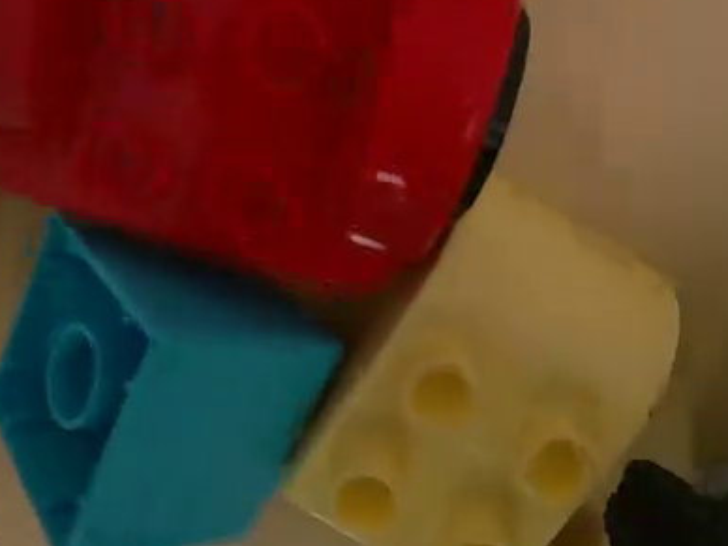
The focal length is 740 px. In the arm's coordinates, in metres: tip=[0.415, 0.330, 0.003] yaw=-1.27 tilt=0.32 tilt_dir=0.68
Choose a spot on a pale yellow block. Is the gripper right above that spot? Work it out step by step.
Pale yellow block: pixel (500, 398)
Spot straight below the gripper: (293, 491)
Error right in the image: about 0.025 m
Error up in the image: about 0.014 m
Image right, in the arm's axes = (cos(yaw), sin(yaw)) = (cos(-1.27), sin(-1.27)) = (0.296, -0.955)
Image up, in the arm's axes = (-sin(yaw), cos(yaw)) = (0.955, 0.296)
Move = error right * image right + error up * image up = 0.025 * (0.296, -0.955) + 0.014 * (0.955, 0.296) = (0.021, -0.020) m
Target = tip + move = (0.415, 0.330) + (0.021, -0.020) = (0.436, 0.310) m
Distance to move = sqrt(0.021^2 + (-0.020)^2) = 0.029 m
Lined up (within 0.02 m)? 0.029 >= 0.02, so no
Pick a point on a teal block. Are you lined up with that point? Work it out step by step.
Teal block: pixel (169, 398)
Spot straight below the gripper: (293, 491)
Error right in the image: about -0.013 m
Error up in the image: about 0.016 m
Image right, in the arm's axes = (cos(yaw), sin(yaw)) = (cos(-1.27), sin(-1.27)) = (0.296, -0.955)
Image up, in the arm's axes = (-sin(yaw), cos(yaw)) = (0.955, 0.296)
Move = error right * image right + error up * image up = -0.013 * (0.296, -0.955) + 0.016 * (0.955, 0.296) = (0.011, 0.017) m
Target = tip + move = (0.415, 0.330) + (0.011, 0.017) = (0.426, 0.347) m
Distance to move = sqrt(0.011^2 + 0.017^2) = 0.02025 m
Lined up (within 0.02 m)? 0.02025 >= 0.02, so no
